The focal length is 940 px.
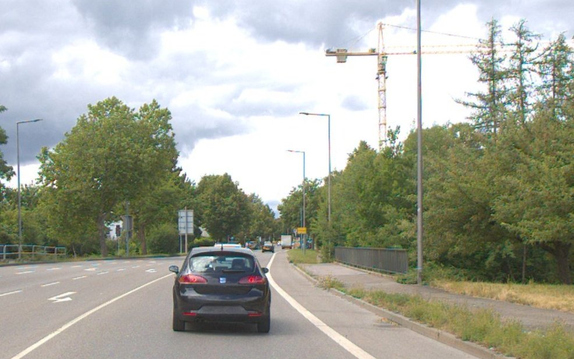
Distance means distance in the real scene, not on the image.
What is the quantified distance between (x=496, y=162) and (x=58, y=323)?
18.2m

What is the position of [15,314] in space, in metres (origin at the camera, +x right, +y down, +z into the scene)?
(-5.38, 2.54, 18.17)

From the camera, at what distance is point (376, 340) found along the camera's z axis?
589 inches

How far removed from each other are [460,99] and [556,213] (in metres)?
38.8

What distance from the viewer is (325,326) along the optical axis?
17.1 meters

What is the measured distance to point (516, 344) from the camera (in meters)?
12.8

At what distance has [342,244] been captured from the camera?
5925cm

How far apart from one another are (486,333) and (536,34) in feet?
175

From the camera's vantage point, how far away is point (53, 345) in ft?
42.8

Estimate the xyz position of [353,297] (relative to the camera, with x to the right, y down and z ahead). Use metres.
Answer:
(1.83, 3.11, 26.12)

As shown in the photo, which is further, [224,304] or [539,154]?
[539,154]

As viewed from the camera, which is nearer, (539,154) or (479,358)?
(479,358)

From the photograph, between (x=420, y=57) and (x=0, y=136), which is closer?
(x=420, y=57)

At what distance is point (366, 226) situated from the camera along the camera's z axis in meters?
61.4

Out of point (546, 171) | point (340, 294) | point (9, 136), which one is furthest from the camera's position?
point (9, 136)

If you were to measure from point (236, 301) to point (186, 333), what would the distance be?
99 centimetres

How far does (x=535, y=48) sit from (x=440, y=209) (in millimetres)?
35586

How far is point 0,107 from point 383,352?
53.8 metres

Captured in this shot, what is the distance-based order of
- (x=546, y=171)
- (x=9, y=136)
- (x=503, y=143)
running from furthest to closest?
(x=9, y=136) → (x=503, y=143) → (x=546, y=171)

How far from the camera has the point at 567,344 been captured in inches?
435

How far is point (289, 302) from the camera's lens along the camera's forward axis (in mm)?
23604

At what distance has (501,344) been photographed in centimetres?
1317

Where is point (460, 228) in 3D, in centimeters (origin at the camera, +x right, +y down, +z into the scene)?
(603, 167, 3353)
